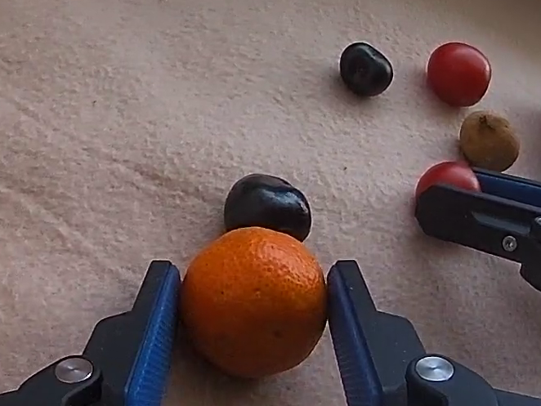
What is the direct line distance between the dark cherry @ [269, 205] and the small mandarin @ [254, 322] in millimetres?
40 mm
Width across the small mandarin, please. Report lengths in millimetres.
33 mm
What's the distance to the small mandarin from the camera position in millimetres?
104 mm
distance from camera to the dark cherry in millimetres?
137 mm
